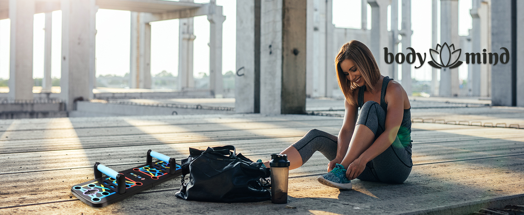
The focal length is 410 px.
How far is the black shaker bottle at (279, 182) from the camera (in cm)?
193.3
